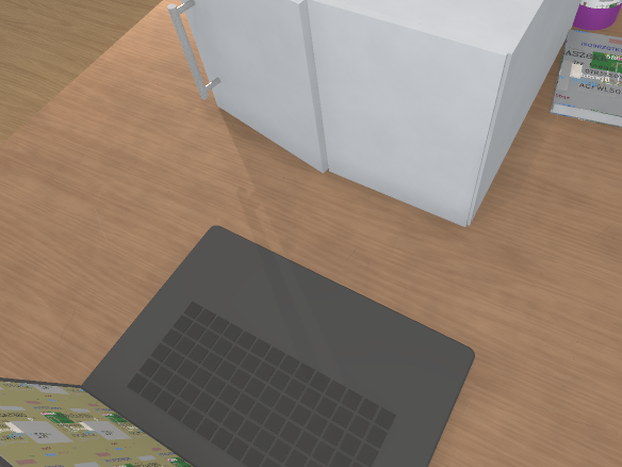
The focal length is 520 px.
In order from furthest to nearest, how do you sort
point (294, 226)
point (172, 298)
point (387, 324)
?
point (294, 226), point (172, 298), point (387, 324)

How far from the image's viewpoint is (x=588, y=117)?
28.20 inches

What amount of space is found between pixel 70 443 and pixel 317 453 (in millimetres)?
220

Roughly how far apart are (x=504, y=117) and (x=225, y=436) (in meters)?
0.43

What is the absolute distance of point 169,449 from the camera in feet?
1.75

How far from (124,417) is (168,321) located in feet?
0.35

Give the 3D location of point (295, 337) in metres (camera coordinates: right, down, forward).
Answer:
(-0.016, 0.114, 0.585)

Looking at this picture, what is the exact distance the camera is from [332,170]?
2.340ft

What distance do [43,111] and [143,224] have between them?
31.1 centimetres

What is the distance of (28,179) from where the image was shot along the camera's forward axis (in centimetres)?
77.4

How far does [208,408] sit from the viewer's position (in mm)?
554

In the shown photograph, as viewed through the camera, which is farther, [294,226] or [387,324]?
[294,226]

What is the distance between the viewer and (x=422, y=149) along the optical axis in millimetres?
578

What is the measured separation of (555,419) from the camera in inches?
20.43

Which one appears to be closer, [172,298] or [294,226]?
[172,298]

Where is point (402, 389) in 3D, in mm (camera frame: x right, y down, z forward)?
(94, 159, 541)

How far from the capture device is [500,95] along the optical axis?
467 mm
